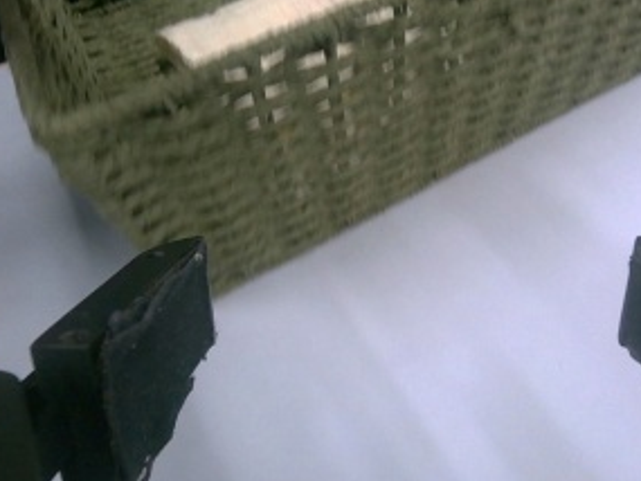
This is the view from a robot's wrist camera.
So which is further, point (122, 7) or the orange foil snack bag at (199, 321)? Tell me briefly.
I can't spot any orange foil snack bag.
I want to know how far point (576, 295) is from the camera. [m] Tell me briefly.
Seen from the camera, point (576, 295) lies at a depth of 0.217 m.
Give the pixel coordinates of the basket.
(369, 106)
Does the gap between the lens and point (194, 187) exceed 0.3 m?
Nope.
